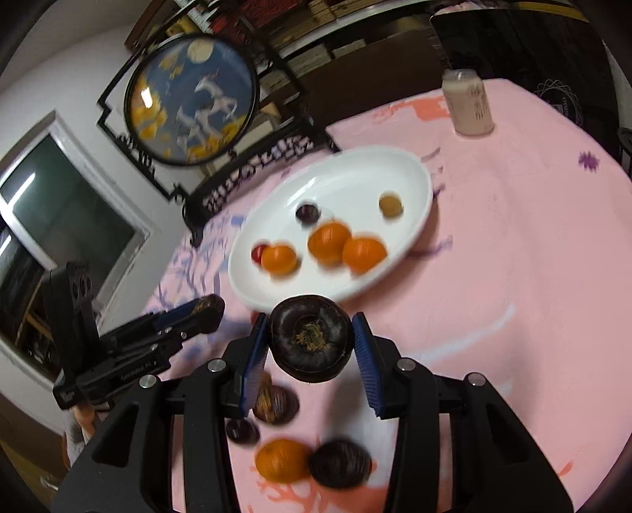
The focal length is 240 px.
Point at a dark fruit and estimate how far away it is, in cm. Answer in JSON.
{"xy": [310, 330], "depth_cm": 11.3}
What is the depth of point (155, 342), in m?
0.14
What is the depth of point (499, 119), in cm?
24.3
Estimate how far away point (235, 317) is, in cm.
28.3
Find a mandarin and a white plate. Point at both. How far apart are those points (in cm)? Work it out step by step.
Mandarin: at (326, 243), depth ≈ 21.8 cm
White plate: at (345, 184), depth ≈ 32.4 cm
Gap in the image plane ≈ 9.5 cm
Depth gap = 32.4 − 21.8 = 10.6 cm
Total distance = √(gap in the image plane² + depth gap²) = √(9.5² + 10.6²) = 14.2 cm
